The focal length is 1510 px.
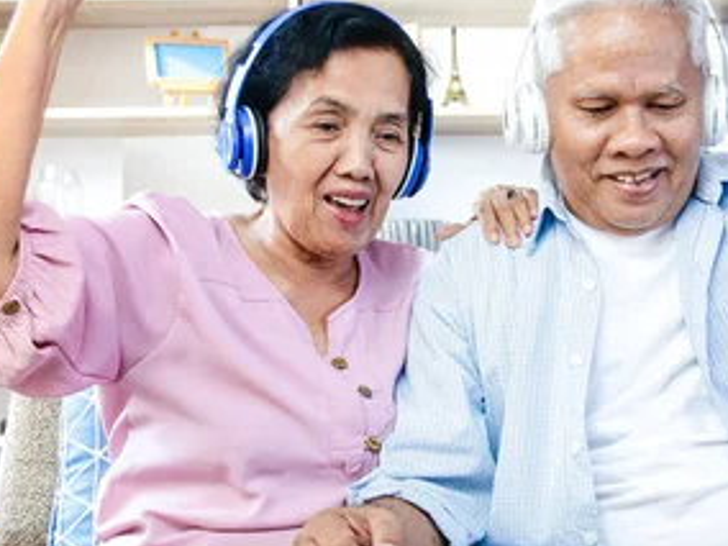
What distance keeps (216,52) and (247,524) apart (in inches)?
105

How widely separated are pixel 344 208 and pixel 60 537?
1.94 ft

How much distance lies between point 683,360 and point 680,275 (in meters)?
0.11

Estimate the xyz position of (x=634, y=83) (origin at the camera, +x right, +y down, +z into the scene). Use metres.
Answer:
(0.31, -0.22, 1.71)

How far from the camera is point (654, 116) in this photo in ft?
5.64

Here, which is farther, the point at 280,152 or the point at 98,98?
the point at 98,98

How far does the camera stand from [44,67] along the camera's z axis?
61.6 inches

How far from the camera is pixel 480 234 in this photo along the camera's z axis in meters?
1.86

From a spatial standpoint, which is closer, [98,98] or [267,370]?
[267,370]

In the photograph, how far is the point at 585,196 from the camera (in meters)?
1.78

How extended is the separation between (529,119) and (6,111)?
24.5 inches

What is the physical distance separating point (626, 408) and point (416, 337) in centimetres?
26

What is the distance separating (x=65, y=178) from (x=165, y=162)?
287 mm

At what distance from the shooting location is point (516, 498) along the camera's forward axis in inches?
66.2

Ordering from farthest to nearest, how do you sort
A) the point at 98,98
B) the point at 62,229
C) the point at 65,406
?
the point at 98,98
the point at 65,406
the point at 62,229

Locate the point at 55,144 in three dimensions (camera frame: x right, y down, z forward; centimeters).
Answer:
(-89, -37, 448)

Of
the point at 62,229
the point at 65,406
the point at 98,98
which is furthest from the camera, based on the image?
the point at 98,98

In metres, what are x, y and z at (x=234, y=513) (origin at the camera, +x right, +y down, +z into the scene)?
(-0.14, 0.26, 1.64)

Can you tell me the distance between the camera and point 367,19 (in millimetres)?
1821

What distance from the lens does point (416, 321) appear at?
181cm

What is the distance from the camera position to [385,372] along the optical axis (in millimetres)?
1773

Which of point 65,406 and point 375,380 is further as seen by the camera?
point 65,406

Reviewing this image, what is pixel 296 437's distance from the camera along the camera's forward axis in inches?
66.2
